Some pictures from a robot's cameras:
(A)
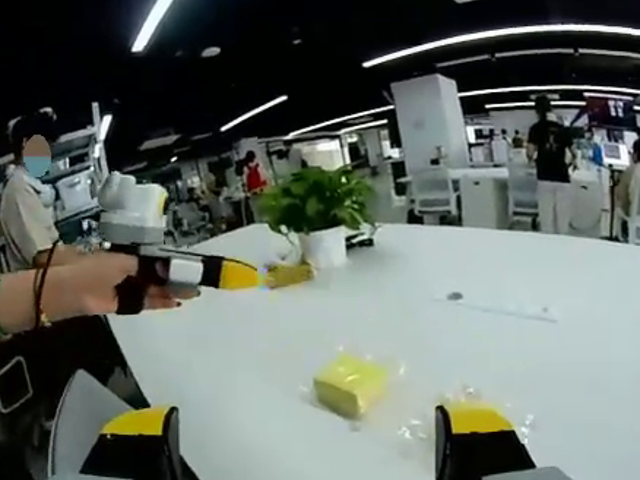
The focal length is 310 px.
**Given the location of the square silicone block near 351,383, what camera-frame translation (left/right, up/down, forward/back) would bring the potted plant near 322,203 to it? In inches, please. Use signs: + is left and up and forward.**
(-0.6, -14.1, -19.1)

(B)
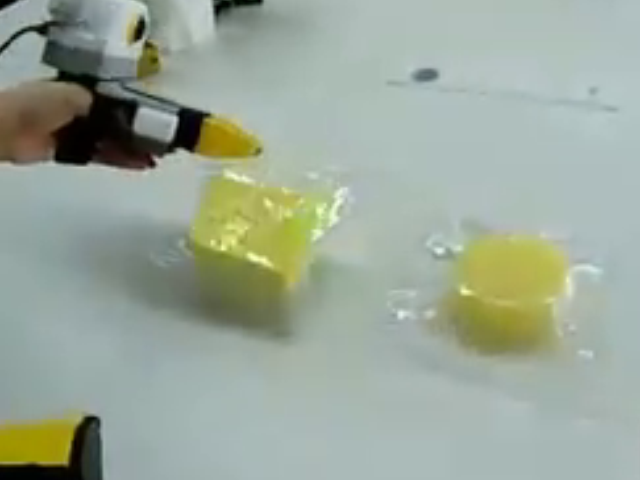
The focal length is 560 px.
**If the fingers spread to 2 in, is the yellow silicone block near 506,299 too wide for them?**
Yes

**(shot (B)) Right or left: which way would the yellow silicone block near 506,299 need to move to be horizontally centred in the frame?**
left

